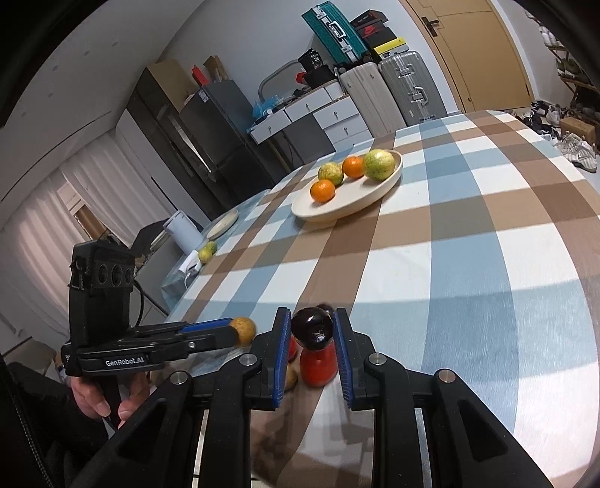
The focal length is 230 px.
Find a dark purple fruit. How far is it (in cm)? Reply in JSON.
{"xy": [311, 322], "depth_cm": 12.2}
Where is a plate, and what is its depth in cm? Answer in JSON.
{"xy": [230, 217], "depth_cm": 107.4}
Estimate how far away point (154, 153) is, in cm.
237.8
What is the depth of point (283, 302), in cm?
25.0
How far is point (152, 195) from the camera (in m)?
2.926
